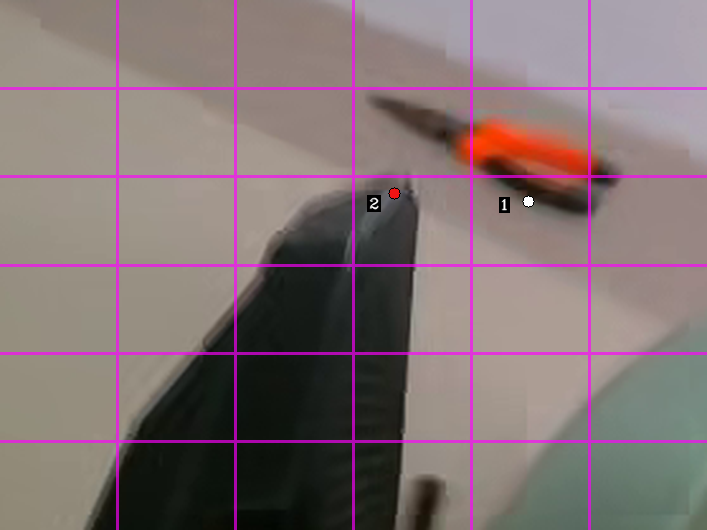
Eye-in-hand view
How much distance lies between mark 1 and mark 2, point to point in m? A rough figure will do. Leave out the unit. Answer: 0.47
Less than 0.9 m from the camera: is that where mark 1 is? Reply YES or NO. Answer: YES
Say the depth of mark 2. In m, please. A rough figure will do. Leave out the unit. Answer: 0.09
